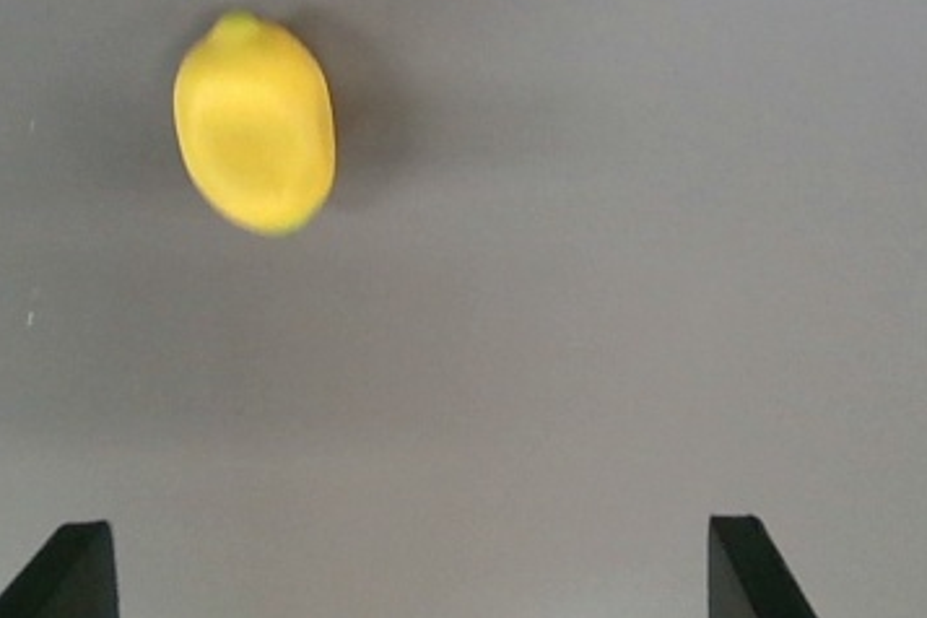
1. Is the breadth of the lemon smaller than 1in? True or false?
false
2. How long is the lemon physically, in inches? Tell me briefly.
At full length, the lemon measures close to 3.5in.
